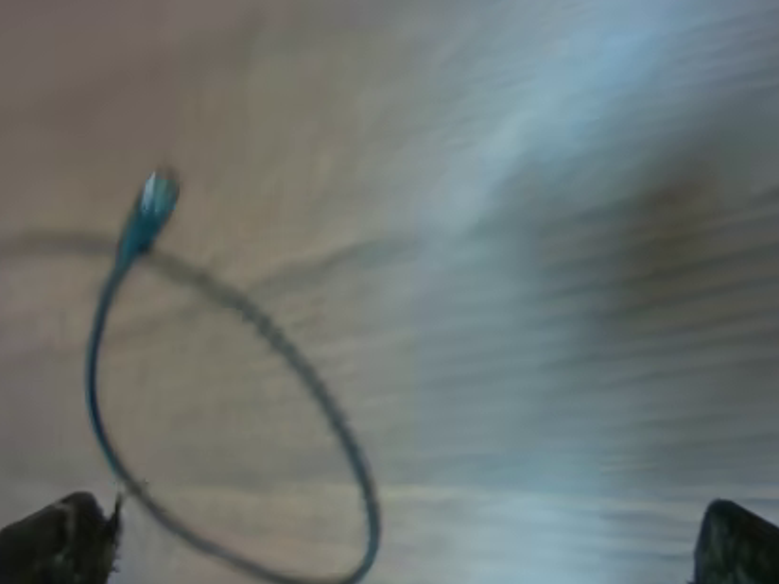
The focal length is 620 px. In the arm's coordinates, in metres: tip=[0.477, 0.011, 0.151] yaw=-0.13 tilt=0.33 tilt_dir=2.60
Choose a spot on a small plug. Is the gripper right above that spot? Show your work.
Small plug: pixel (159, 191)
Spot straight below the gripper: (537, 281)
Gap right in the picture ≈ -0.178 m
Gap up in the picture ≈ 0.027 m
Picture right, in the arm's axes = (cos(yaw), sin(yaw)) = (cos(-0.13), sin(-0.13)) = (0.992, -0.130)
Picture up, in the arm's axes = (-sin(yaw), cos(yaw)) = (0.130, 0.992)
Move = gap right · picture right + gap up · picture up = -0.178 · (0.992, -0.130) + 0.027 · (0.130, 0.992) = (-0.173, 0.050) m
Target = tip + move = (0.477, 0.011) + (-0.173, 0.050) = (0.304, 0.061) m
Length of the move = √((-0.173)² + 0.050²) = 0.180 m
Lined up (within 0.02 m)? 0.180 ≥ 0.02, so no
